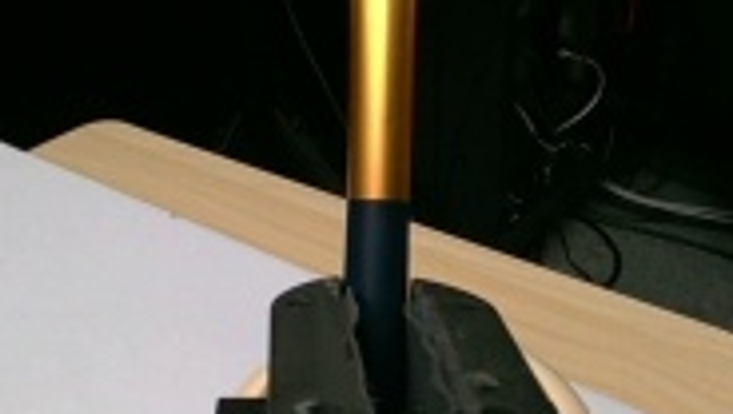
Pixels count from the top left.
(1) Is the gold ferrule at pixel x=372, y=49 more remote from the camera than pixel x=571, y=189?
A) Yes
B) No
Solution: B) No
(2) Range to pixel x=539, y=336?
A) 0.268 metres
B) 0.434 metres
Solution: B) 0.434 metres
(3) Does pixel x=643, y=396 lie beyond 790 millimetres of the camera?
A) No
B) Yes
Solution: A) No
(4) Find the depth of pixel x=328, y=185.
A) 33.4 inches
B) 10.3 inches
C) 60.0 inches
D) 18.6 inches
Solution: C) 60.0 inches
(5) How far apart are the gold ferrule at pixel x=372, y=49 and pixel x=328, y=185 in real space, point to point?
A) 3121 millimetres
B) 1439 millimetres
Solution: B) 1439 millimetres
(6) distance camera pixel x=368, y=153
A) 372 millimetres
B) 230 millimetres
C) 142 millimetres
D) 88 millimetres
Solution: D) 88 millimetres
